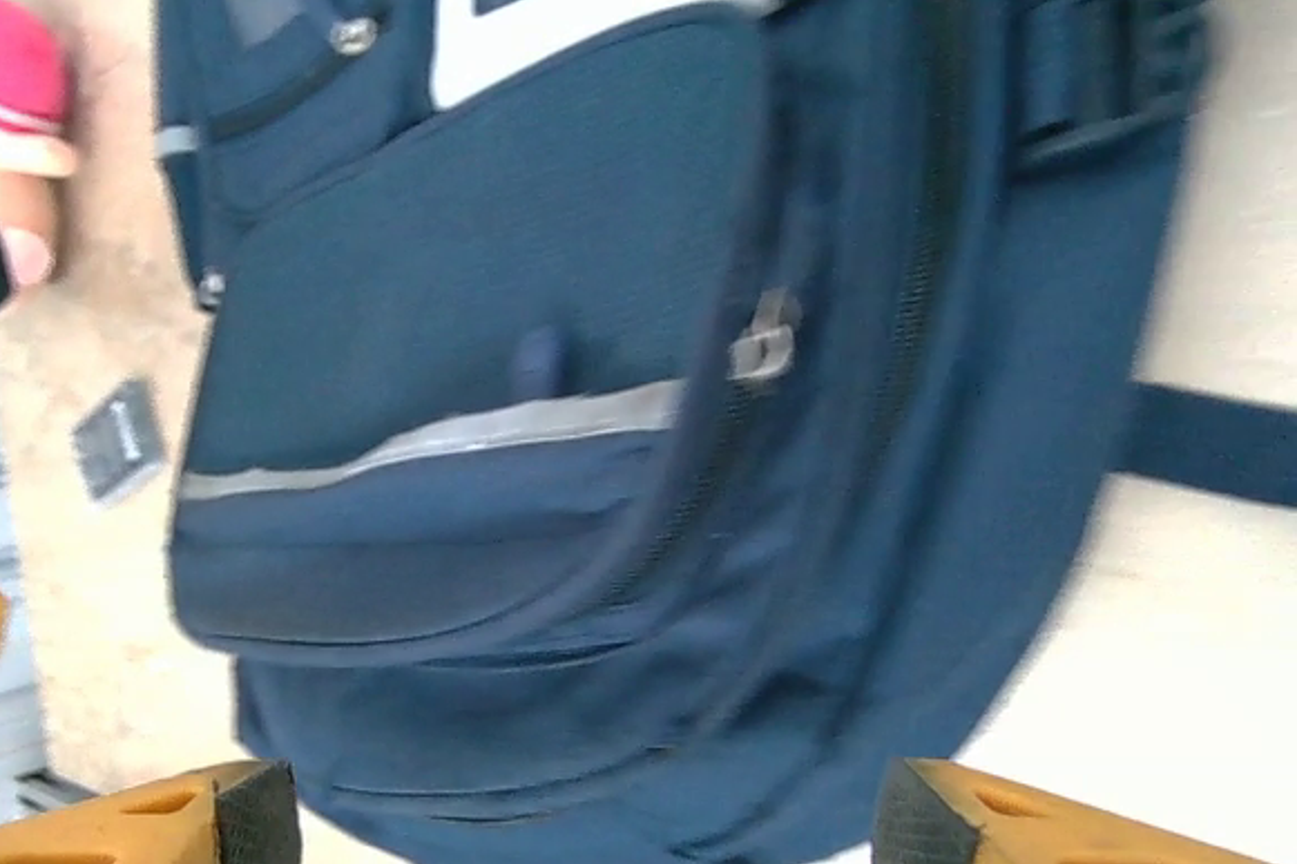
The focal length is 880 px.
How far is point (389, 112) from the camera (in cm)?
27.9
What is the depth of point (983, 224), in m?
0.18
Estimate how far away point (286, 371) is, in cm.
28.8
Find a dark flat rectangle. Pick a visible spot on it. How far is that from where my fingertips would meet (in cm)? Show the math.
Where the fingertips would meet: at (595, 818), depth ≈ 9.4 cm
Dark flat rectangle: at (119, 438), depth ≈ 51.0 cm
Ahead = object depth - fingertip depth = 51.0 - 9.4 = 41.6 cm
Right of the fingertips ≈ -27.6 cm
Down from the fingertips ≈ -6.4 cm
Total distance = sqrt(ahead^2 + right^2 + down^2) = sqrt(41.6^2 + (-27.6)^2 + (-6.4)^2) = 50.3 cm
